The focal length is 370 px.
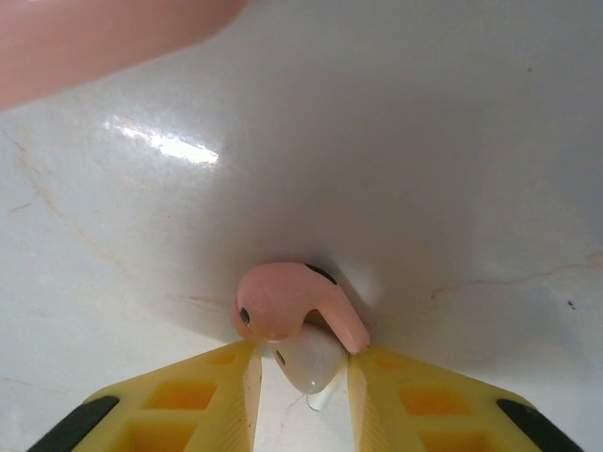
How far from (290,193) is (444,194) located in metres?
0.03

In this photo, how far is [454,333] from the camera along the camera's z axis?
0.272ft

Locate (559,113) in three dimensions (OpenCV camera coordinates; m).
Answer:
(0.037, -0.016, 0.053)

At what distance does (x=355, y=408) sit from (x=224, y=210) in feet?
0.18

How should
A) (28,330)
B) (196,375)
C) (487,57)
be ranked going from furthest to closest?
(28,330), (196,375), (487,57)

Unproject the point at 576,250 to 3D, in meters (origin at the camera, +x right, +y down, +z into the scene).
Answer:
(0.050, 0.004, 0.066)

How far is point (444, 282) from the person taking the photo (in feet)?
0.24

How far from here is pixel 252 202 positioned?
69 mm

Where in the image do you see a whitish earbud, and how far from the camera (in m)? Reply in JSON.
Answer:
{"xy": [306, 362], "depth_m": 0.081}

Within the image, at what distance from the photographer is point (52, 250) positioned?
83mm

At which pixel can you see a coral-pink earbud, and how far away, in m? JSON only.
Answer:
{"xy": [284, 301], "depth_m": 0.071}

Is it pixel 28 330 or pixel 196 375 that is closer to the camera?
pixel 196 375

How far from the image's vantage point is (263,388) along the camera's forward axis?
10.7cm

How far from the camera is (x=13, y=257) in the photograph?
87mm

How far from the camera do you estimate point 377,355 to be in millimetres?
81

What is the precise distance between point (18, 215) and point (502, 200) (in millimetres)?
96

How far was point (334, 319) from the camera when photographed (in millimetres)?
77

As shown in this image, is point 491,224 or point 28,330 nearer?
point 491,224
